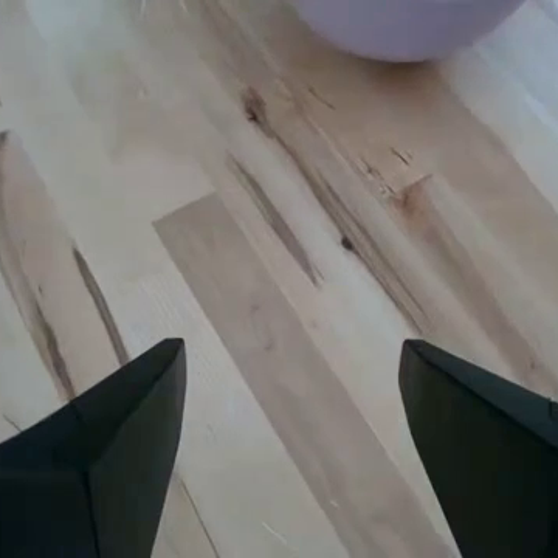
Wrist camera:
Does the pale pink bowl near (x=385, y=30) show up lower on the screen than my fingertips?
no
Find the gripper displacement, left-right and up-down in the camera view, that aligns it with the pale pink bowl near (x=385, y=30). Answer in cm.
6.4 centimeters right; 8.8 centimeters up
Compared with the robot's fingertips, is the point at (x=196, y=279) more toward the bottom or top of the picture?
top
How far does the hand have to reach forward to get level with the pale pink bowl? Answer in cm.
approx. 21.6 centimeters
